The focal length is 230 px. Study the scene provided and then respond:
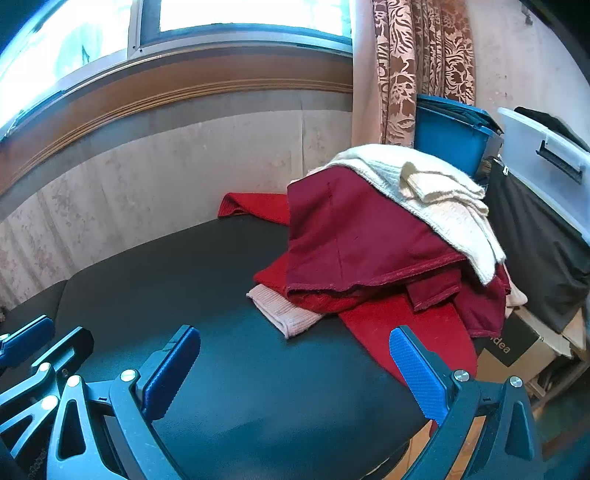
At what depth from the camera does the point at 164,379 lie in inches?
2.62

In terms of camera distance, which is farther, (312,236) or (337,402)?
(312,236)

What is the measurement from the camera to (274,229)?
46.5 cm

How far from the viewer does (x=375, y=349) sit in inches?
9.45

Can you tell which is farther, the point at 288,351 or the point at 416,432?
the point at 288,351

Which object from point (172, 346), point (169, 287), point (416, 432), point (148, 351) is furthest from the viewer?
point (169, 287)

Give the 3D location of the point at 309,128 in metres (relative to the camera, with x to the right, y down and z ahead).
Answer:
(0.032, -0.321, 0.514)

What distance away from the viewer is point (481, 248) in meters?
0.235

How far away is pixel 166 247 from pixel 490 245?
0.590m

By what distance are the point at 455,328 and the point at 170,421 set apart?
0.360 metres

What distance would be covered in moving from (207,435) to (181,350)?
168 mm

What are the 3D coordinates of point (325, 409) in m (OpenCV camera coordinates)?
(0.029, 0.155, 0.192)

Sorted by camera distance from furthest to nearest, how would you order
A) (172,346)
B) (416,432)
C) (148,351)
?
(148,351) → (416,432) → (172,346)

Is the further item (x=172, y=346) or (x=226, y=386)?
(x=226, y=386)

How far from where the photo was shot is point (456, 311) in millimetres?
253

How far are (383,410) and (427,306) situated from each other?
138 millimetres

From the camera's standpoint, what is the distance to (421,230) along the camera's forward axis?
250 millimetres

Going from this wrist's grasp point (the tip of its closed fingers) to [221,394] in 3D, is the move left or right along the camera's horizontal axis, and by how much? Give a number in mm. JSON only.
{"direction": "left", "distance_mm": 83}

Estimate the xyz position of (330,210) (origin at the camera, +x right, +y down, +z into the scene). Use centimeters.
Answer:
(4.5, -6.0, 29.8)

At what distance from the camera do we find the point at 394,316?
26.5 centimetres

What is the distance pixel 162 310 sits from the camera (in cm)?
29.5

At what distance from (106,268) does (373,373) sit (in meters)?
0.542

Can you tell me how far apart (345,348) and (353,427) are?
0.097 metres

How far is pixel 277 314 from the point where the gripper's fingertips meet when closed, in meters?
0.160

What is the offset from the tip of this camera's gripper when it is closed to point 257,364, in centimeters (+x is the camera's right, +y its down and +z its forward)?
(-4.6, 8.7, 10.7)

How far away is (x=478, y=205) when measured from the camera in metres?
0.267

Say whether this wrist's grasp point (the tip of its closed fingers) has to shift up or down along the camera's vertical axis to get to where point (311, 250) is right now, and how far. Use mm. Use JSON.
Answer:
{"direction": "up", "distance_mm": 44}
